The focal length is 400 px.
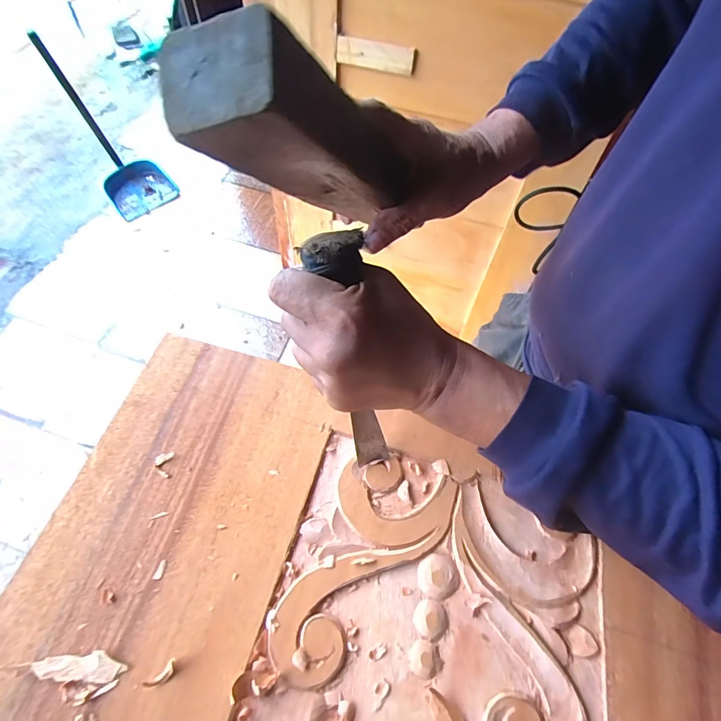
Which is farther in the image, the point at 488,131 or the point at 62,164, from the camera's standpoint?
the point at 62,164

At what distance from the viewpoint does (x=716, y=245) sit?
0.20 metres

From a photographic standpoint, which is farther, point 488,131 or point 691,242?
point 488,131

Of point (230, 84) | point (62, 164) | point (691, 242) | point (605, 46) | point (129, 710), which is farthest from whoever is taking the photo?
point (62, 164)

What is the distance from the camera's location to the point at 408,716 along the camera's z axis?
0.849 feet

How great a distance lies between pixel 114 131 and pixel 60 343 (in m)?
1.07

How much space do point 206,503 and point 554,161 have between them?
43.4cm

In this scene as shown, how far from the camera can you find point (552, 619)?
0.926ft

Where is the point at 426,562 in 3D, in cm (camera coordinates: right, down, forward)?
(4.9, 15.2, 29.9)

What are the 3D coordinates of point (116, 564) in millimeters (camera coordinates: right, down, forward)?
(-179, 150, 292)

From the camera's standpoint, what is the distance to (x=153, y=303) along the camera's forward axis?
4.868 ft

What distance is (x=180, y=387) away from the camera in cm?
36.0

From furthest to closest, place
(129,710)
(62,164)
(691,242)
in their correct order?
(62,164), (129,710), (691,242)

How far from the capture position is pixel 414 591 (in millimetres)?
292

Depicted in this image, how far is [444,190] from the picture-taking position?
1.012 ft

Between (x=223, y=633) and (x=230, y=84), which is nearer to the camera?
(x=230, y=84)

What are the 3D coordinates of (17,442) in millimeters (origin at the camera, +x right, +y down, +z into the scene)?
(-1016, 242, 1179)

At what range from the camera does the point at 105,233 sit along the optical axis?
60.92 inches

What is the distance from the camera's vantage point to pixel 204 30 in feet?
0.51

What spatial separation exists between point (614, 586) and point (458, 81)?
0.88 m

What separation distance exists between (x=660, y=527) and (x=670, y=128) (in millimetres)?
229

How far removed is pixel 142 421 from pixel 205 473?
0.08 metres

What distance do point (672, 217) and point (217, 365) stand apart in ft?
1.15
